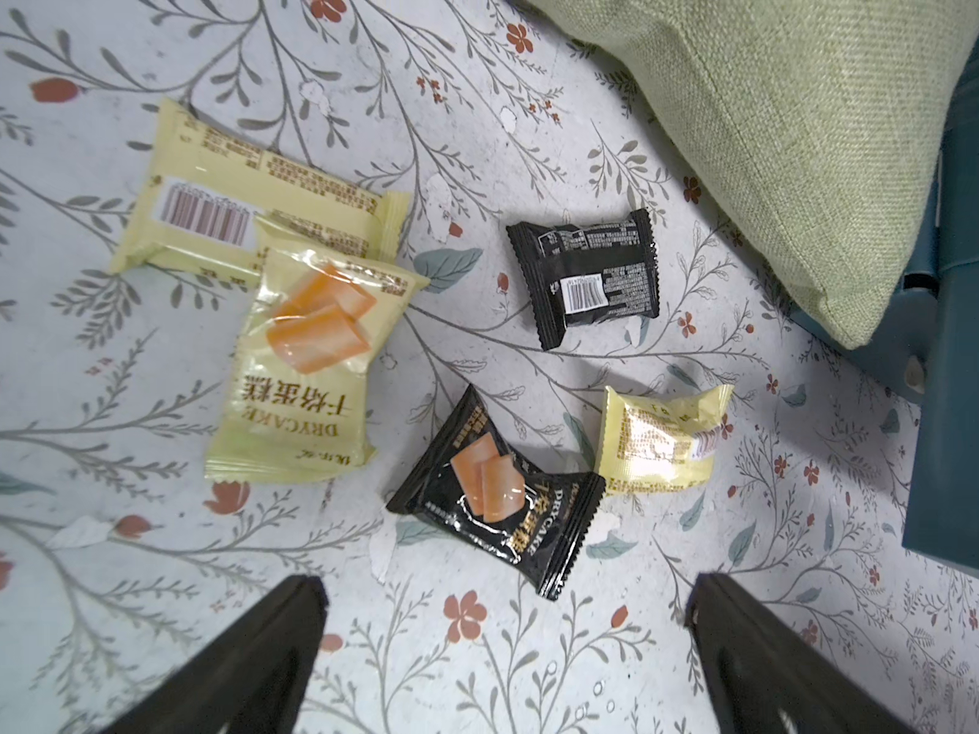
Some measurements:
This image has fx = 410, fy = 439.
distance from fingertips to the black packet near 536,539 (meters)? No need to be exact. Digits only.
0.07
Along the approach vector, what's the offset from the TCP to the green cushion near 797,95 (meters)? No need to be exact. Digits only.
0.12
whats the distance to the yellow crinkly packet near 658,437 from the gripper fingers
(Unit: meters) No need to be exact. Digits only.
0.11
